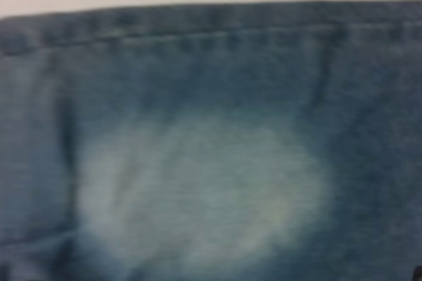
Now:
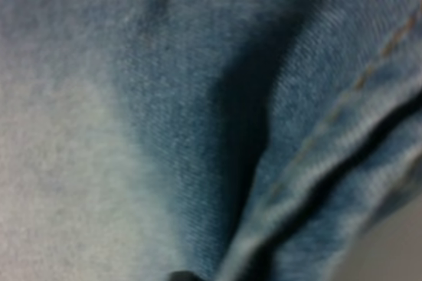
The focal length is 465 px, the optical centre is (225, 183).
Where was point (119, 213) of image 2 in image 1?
[274, 194]
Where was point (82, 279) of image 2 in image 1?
[253, 230]
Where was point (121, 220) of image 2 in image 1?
[275, 198]
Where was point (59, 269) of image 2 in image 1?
[241, 225]
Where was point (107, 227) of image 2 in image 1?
[268, 201]
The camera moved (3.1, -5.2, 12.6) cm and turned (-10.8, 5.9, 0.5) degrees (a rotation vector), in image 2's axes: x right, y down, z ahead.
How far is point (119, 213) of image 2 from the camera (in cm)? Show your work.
Same point in image 1: (274, 194)
Lens distortion: small
With the camera's turn undone = (274, 194) rotated by (10.8, -5.9, -0.5) degrees = (226, 106)
Shift in x = 226 - 119 = 107 px
Pixels from centre = 226 - 225 = 1 px
Depth = (focal length * move right - pixels from centre * move ahead) / shift = (465 * 3.1 - 1 * 12.6) / 107 = (1441.5 - 12.6) / 107 = 1428.9 / 107 = 13.4 cm
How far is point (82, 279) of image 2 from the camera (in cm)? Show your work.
Same point in image 1: (253, 230)
Lens distortion: small
With the camera's turn undone = (253, 230) rotated by (10.8, -5.9, -0.5) degrees = (205, 142)
Shift in y = 142 - 279 = -137 px
Pixels from centre = 142 - 183 = -41 px
Depth = (focal length * move down - pixels from centre * move ahead) / shift = (465 * (-5.2) - (-41) * 12.6) / (-137) = (-2418 - (-516.6)) / (-137) = -1901.4 / (-137) = 13.9 cm
